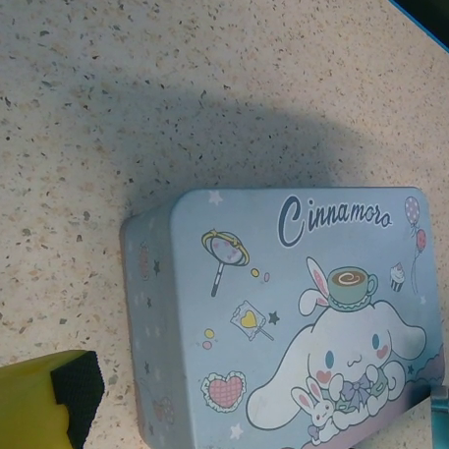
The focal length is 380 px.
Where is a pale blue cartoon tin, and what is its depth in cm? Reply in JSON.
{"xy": [286, 334], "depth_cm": 16.7}
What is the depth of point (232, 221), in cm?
15.5
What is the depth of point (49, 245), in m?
0.18
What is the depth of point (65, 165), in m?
0.19
